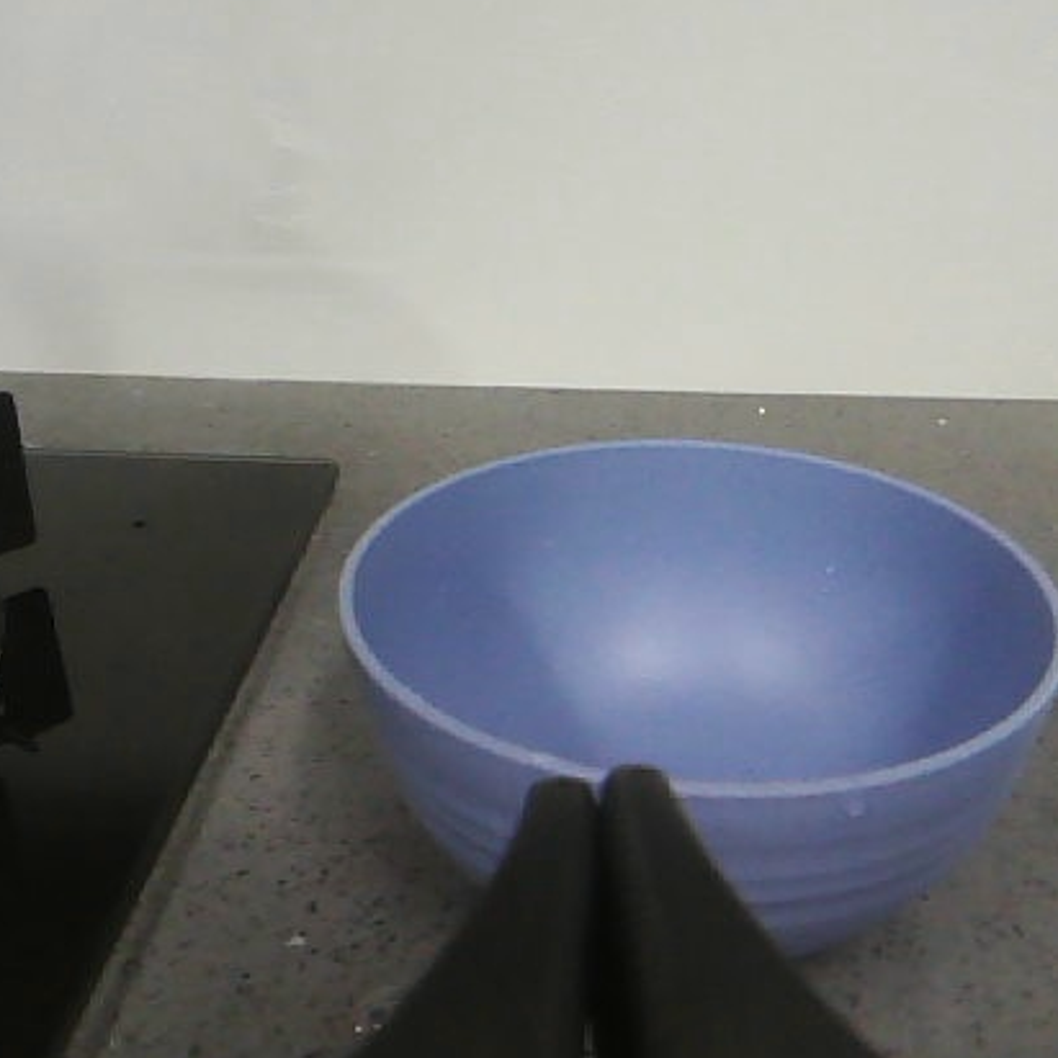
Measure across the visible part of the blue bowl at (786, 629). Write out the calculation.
True size: about 13.5 cm
Edge pixels: (341, 594), (1022, 756)
Size in the image = sqrt((1022 - 341)^2 + (756 - 594)^2) = 700 px
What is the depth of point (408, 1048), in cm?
7.2
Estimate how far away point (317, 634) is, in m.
0.382
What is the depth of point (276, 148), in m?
0.545
